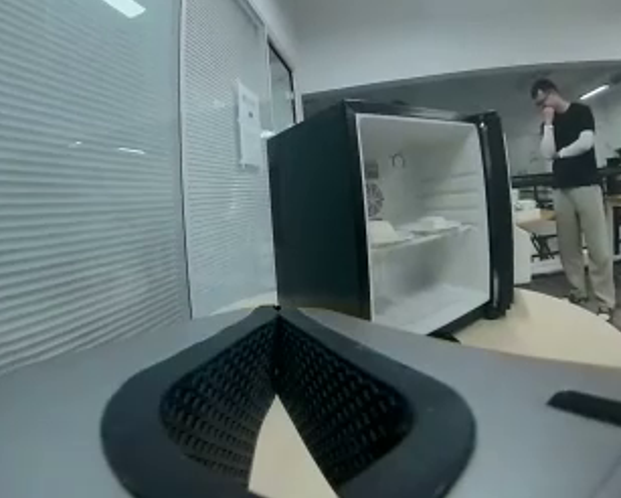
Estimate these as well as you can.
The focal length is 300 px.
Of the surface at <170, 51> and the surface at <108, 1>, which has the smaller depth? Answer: surface at <108, 1>
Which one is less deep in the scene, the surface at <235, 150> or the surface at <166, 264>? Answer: surface at <166, 264>
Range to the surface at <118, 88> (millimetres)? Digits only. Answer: 689
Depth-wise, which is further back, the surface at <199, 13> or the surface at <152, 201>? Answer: surface at <199, 13>
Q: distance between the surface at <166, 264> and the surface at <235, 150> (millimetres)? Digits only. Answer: 726
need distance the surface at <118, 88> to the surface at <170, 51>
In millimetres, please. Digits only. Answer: 340
